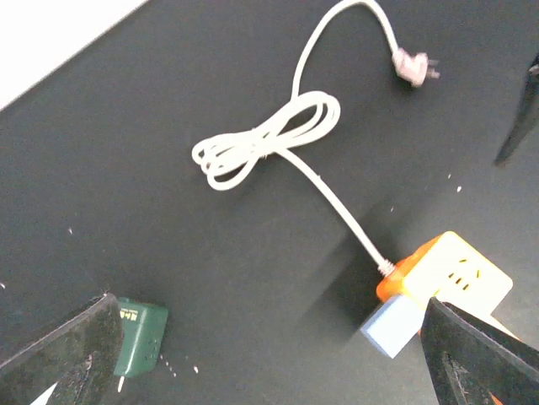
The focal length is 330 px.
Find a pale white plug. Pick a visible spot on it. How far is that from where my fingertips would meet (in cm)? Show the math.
Where the fingertips would meet: at (272, 319), depth ≈ 9.6 cm
Pale white plug: at (414, 69), depth ≈ 38.6 cm
Ahead = object depth - fingertip depth = 38.6 - 9.6 = 29.0 cm
Right of the fingertips ≈ 17.0 cm
Down from the fingertips ≈ -19.3 cm
Straight-line distance = √(ahead² + right² + down²) = √(29.0² + 17.0² + (-19.3)²) = 38.8 cm
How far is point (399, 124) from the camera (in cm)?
39.2
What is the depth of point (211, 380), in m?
0.309
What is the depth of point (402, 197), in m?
0.362
